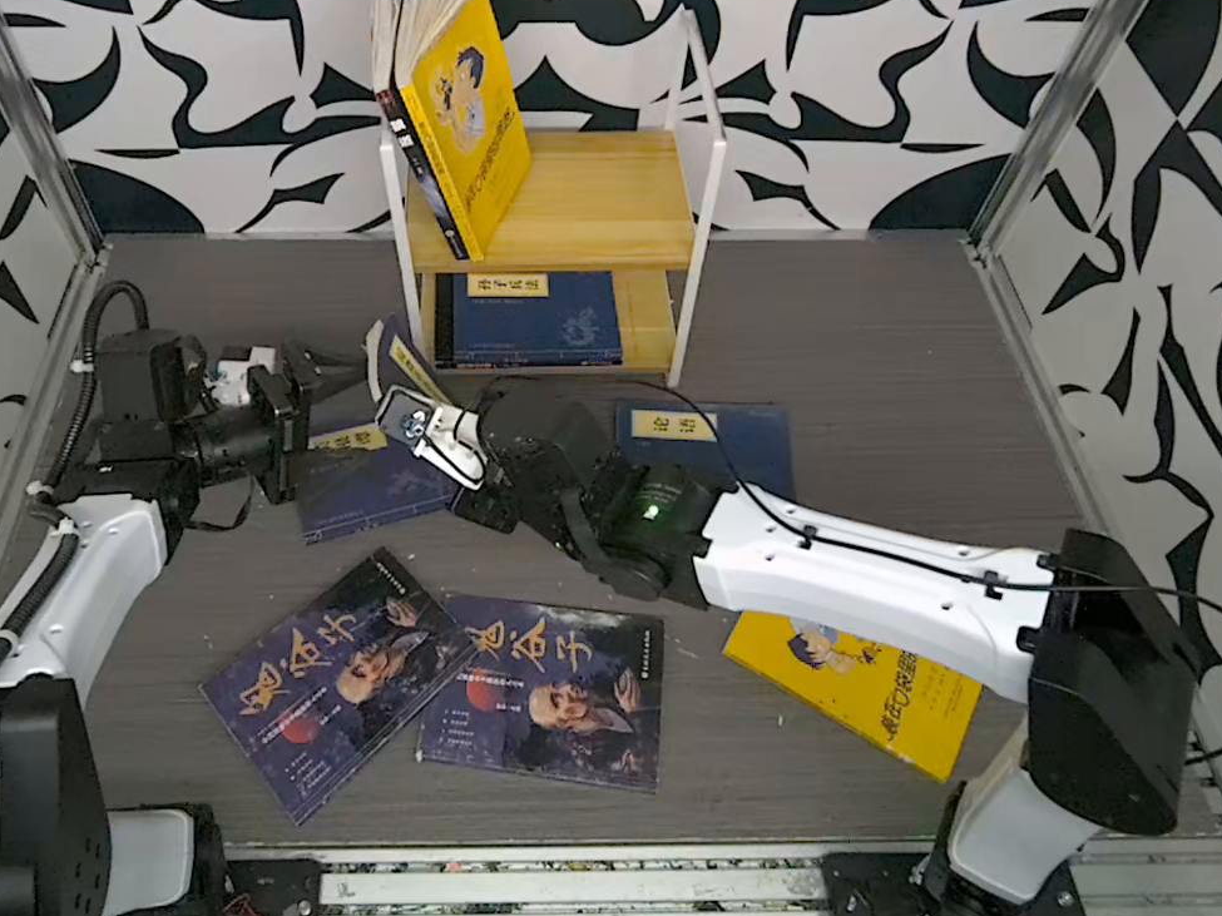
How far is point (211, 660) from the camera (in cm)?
89.4
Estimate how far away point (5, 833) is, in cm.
42.1
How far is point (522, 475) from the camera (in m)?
0.601
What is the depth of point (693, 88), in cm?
112.7
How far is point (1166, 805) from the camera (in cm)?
44.6
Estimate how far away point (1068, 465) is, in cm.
107.6
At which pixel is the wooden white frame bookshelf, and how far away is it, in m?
(595, 258), 0.942 m
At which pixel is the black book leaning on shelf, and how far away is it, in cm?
(394, 100), 78.4 cm
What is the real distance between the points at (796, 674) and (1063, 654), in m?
0.468
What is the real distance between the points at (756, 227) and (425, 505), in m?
0.614
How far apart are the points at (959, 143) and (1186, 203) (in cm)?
28.9
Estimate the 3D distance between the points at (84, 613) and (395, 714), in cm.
39.2
